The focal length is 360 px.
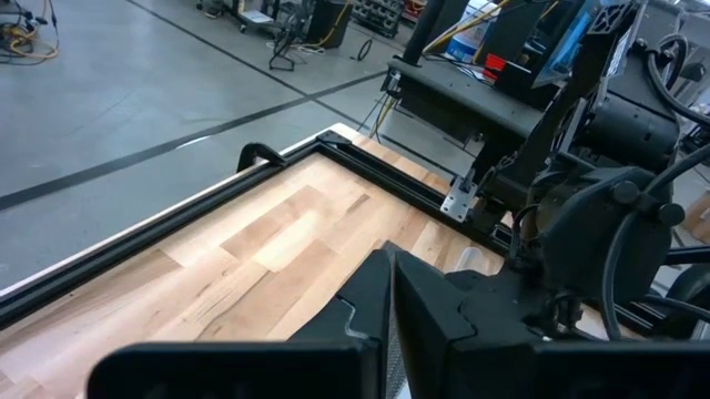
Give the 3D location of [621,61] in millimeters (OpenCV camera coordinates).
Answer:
(227, -122, 306)

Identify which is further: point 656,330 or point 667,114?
point 656,330

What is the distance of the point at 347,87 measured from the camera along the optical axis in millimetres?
3575

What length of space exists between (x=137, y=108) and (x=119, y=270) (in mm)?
2133

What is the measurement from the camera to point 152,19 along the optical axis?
3.269 m

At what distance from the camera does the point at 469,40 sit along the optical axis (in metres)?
1.228

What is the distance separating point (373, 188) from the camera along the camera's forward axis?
0.710 meters

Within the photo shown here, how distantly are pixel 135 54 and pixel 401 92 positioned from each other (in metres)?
2.510

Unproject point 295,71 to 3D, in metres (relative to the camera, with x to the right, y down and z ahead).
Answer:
(-0.601, -1.265, 3.448)

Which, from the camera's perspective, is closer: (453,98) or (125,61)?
(453,98)

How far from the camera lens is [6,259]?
120.8cm

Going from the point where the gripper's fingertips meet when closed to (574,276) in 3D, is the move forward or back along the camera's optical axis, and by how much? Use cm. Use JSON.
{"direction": "forward", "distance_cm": 11.2}

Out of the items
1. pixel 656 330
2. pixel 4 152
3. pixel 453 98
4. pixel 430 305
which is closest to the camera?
pixel 430 305

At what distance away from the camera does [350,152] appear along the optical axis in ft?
2.546

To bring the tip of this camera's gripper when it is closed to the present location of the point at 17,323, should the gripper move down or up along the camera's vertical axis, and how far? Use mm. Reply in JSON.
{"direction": "down", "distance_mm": 91}

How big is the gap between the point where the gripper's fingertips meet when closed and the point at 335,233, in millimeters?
466

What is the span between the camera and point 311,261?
0.507 metres

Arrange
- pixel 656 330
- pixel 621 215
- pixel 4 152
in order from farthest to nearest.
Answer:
pixel 4 152 → pixel 656 330 → pixel 621 215

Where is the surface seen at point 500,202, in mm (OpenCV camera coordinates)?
(260, -1, 652)

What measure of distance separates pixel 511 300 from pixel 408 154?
2.697 metres

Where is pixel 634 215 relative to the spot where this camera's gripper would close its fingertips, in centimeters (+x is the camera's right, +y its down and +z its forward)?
(14.8, -1.2, 9.4)

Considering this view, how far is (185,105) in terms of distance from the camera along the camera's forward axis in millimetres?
2323

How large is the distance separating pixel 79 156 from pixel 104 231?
529 mm

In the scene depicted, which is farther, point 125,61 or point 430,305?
point 125,61

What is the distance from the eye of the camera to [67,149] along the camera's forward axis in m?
1.693

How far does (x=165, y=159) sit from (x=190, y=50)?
161.1 centimetres

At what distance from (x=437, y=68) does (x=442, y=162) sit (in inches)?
77.87
